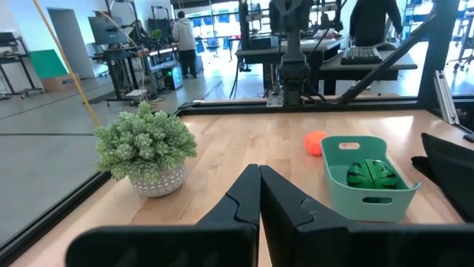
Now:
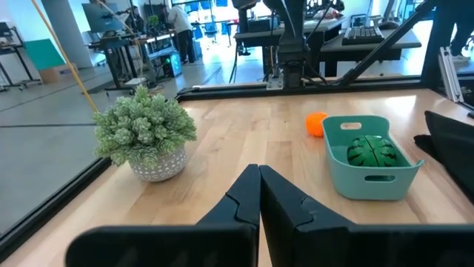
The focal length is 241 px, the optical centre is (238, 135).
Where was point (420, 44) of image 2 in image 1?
[416, 66]
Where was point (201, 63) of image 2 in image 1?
[202, 76]
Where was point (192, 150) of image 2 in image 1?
[192, 166]
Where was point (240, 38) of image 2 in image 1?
[241, 55]
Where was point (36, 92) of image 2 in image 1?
[38, 100]
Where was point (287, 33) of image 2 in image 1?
[289, 53]
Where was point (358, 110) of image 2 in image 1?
[357, 129]
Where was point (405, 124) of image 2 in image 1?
[402, 145]
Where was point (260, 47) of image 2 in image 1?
[260, 64]
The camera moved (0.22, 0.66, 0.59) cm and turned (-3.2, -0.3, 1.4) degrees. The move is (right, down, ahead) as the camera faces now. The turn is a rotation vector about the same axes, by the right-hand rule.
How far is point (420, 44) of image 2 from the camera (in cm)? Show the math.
Match in image 1: (416, 66)
Lens distortion: small
With the camera's turn undone = (416, 66) rotated by (3.2, 0.3, -1.4) degrees = (419, 46)
Parallax in y = 46 - 44 = 2 px, too small to triangulate
Depth ~ 87.3 cm
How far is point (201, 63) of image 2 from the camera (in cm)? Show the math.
Match in image 1: (202, 76)
Lens distortion: small
With the camera's turn undone = (202, 76) rotated by (3.2, 0.3, -1.4) degrees = (201, 62)
Parallax in y = 62 - 63 = -1 px, too small to triangulate
Depth ~ 517.5 cm
